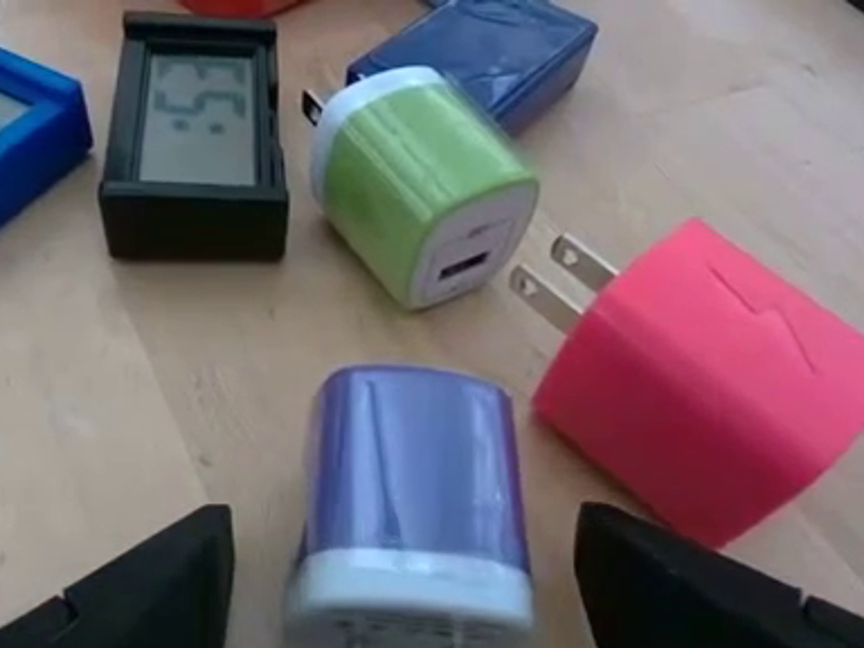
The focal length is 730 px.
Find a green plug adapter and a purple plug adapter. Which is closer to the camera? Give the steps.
Green plug adapter: pixel (424, 185), depth ≈ 12.4 cm
Purple plug adapter: pixel (412, 518), depth ≈ 8.7 cm
Comparison: 8.7 < 12.4
Closer: purple plug adapter
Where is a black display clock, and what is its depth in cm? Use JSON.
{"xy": [196, 131], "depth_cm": 14.6}
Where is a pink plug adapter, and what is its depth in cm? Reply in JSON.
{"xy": [716, 381], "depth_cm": 10.1}
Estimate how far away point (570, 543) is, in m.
0.12
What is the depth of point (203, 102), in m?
0.15
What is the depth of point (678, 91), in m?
0.20
